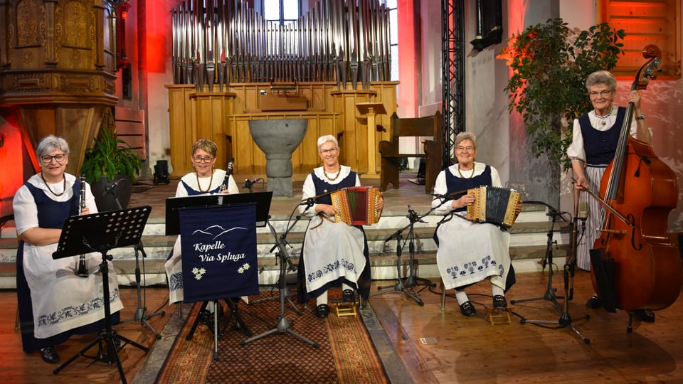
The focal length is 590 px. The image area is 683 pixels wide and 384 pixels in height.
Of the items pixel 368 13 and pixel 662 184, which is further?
pixel 368 13

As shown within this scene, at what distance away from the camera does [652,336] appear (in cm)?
414

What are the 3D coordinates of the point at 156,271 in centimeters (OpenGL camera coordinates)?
(-178, -76, -566)

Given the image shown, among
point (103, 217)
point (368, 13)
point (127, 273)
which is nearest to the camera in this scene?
point (103, 217)

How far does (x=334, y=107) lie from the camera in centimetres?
1193

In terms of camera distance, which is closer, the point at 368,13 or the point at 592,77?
the point at 592,77

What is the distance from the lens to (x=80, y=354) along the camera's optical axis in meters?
3.75

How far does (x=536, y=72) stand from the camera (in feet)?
21.1

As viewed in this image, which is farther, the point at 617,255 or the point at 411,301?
the point at 411,301

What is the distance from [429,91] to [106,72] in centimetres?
723

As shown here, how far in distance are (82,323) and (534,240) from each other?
4574 millimetres

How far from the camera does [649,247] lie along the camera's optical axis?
3592 mm

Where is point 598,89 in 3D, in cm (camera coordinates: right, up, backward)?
(188, 75, -431)

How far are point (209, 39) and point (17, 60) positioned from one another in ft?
19.0

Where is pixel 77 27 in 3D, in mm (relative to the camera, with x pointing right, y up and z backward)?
(-3106, 1936, -6926)

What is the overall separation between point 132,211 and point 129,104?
383 inches

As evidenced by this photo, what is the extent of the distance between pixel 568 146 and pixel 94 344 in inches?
193

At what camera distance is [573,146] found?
459cm

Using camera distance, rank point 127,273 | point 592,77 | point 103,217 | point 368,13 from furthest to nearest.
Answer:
1. point 368,13
2. point 127,273
3. point 592,77
4. point 103,217

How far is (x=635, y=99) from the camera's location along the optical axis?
3.90 m

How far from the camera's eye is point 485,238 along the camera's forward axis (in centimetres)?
455

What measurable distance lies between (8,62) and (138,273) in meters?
3.84

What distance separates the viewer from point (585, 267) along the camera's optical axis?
15.1 ft
